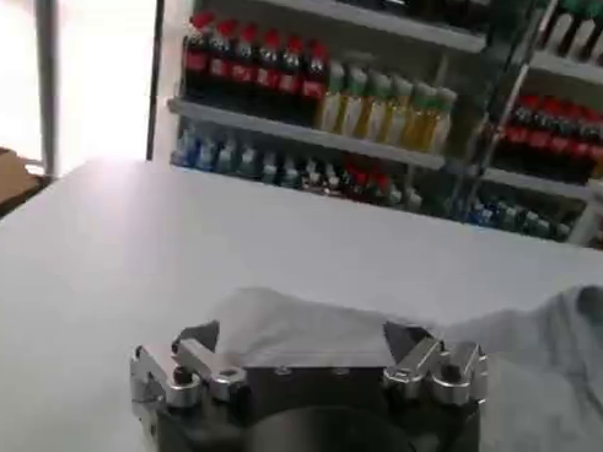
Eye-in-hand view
Pixel column 74, row 163 or pixel column 227, row 27: which one is nearer the camera? Use a full sentence.
Answer: Of pixel column 74, row 163 and pixel column 227, row 27, the one in front from the camera's view is pixel column 227, row 27.
Would you say pixel column 76, row 365 sits under 0.09m away from the camera? Yes or no?
Answer: no
Could you figure out which of pixel column 572, row 213 and pixel column 108, row 393 is farther away? Use a full sentence.
Answer: Of the pair pixel column 572, row 213 and pixel column 108, row 393, the one farther out is pixel column 572, row 213.
What depth does the camera see pixel column 189, row 190 at? Measure in m. Use a full sentence.
Answer: The camera is separated from pixel column 189, row 190 by 0.47m.
